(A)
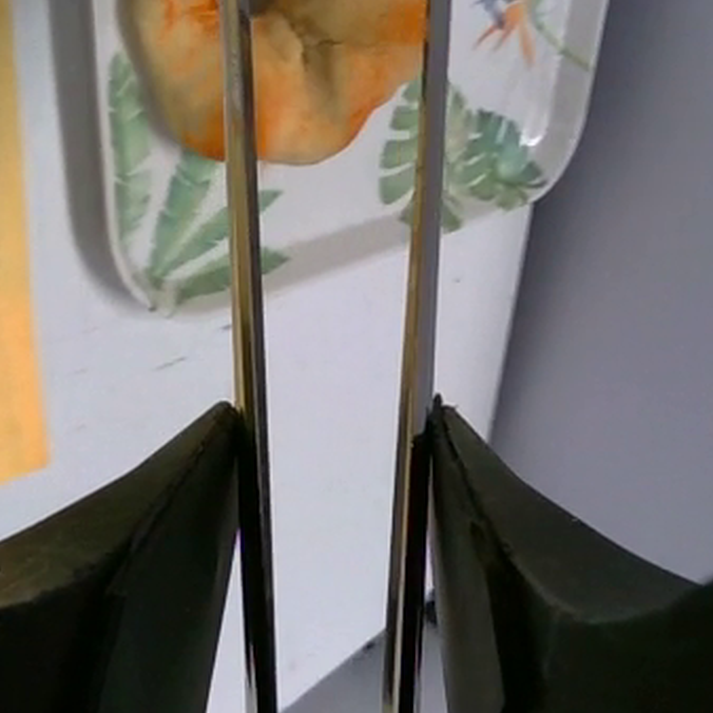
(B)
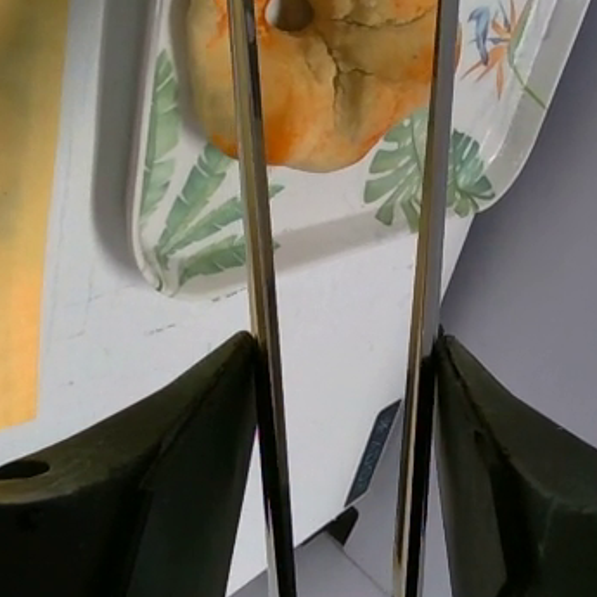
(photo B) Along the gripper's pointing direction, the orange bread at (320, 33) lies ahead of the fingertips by 133 millimetres.
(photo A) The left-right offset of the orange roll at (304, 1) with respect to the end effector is 15 millimetres left.
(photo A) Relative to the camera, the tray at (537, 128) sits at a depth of 465 millimetres.
